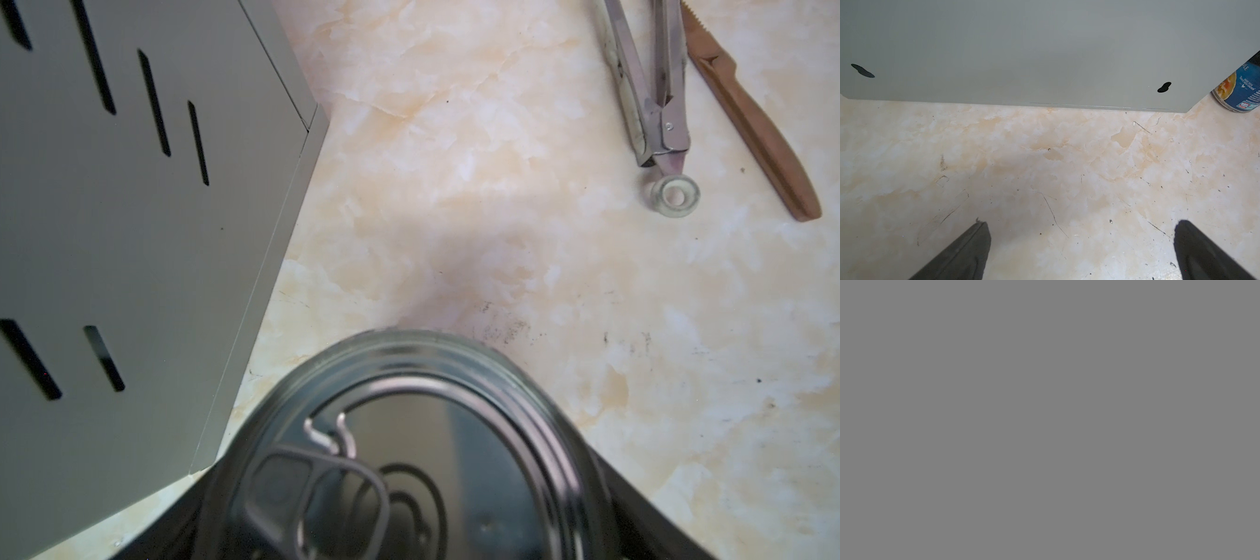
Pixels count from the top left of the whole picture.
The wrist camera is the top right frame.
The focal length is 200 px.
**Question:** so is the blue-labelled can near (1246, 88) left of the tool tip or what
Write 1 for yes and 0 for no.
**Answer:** 0

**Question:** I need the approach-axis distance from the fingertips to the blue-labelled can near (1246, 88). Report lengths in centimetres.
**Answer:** The approach depth from the fingertips to the blue-labelled can near (1246, 88) is about 23.0 centimetres.

